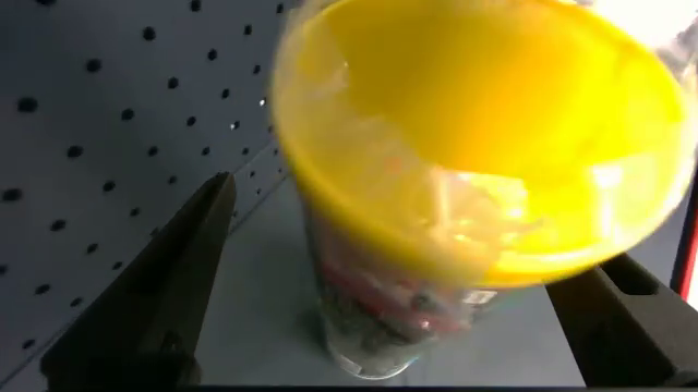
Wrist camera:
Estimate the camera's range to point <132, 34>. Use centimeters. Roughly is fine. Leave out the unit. 14
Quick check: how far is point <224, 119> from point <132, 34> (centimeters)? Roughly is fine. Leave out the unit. 7
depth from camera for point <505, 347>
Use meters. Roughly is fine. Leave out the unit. 0.23
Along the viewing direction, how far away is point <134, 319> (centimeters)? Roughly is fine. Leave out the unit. 7
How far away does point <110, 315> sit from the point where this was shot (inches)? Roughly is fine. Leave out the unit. 3
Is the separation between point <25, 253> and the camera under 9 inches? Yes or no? yes
